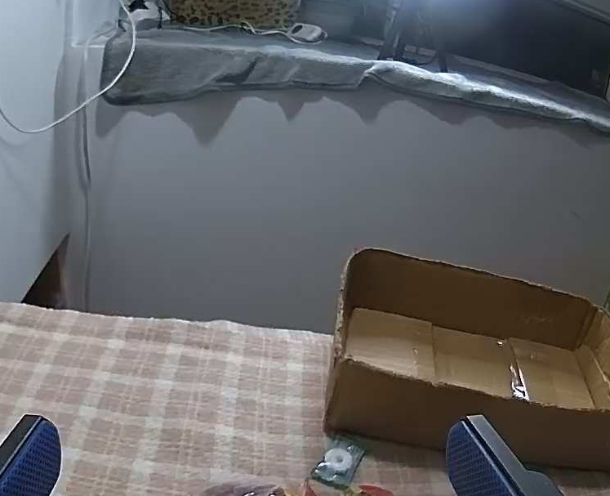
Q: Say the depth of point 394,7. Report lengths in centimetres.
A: 132.2 centimetres
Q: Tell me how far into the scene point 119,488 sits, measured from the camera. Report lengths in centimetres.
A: 26.2 centimetres
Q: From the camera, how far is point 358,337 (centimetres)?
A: 43.2 centimetres
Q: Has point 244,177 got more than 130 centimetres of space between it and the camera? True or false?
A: false
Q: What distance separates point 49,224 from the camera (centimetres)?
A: 69.7 centimetres
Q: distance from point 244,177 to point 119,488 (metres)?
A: 0.592 metres
